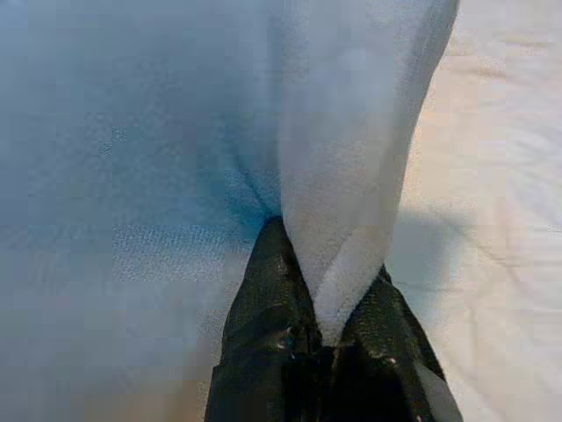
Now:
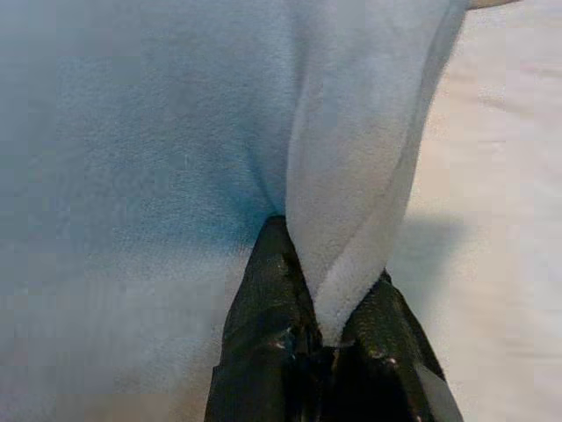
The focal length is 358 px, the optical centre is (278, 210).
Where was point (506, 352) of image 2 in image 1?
[499, 263]
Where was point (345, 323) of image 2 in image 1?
on the gripper
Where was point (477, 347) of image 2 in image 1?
[476, 262]
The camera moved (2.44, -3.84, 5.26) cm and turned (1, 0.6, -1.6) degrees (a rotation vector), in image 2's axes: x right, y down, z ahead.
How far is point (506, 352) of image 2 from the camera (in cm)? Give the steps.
In image 1: (499, 263)
Lens distortion: small
With the camera's turn undone = (499, 263) rotated by (-1, -0.6, 1.6) degrees = (493, 275)
Disparity in y = 275 - 352 = -77 px
Pixels from centre = 275 - 210 = 65 px
Depth = (focal length * move down - pixels from centre * move ahead) / disparity = (358 * (-3.84) - 65 * 5.26) / (-77) = (-1374.72 - 341.9) / (-77) = -1716.62 / (-77) = 22.3 cm
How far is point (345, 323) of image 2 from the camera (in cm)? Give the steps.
In image 1: it moves with the camera, so can't triangulate
Depth: about 6.1 cm
